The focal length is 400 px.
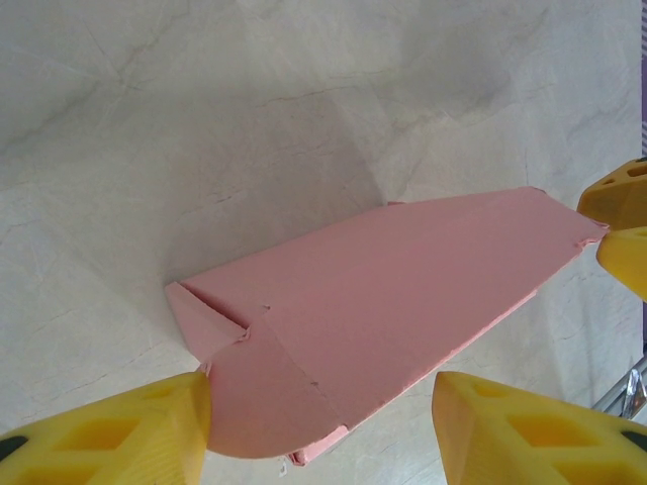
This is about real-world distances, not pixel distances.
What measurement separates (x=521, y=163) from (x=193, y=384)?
373 mm

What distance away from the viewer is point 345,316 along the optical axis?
12.1cm

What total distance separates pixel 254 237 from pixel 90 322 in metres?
0.09

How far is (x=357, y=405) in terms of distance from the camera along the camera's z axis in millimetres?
96

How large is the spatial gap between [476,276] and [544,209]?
0.213 ft

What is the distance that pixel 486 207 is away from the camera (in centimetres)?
17.5

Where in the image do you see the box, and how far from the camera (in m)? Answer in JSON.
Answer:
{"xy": [404, 284], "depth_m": 0.134}

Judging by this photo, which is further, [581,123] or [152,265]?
[581,123]

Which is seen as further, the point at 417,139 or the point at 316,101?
the point at 417,139

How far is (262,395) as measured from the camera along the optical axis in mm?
100

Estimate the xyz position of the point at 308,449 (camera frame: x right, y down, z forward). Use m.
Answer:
(-0.002, 0.047, 0.090)

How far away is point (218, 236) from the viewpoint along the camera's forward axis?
0.690ft

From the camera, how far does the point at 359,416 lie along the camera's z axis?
9.3 cm

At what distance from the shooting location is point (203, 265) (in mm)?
207

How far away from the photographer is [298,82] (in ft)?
0.76

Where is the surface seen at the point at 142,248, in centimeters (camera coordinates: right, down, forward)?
(-8.4, 0.2, 18.9)

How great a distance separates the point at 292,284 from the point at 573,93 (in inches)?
16.78
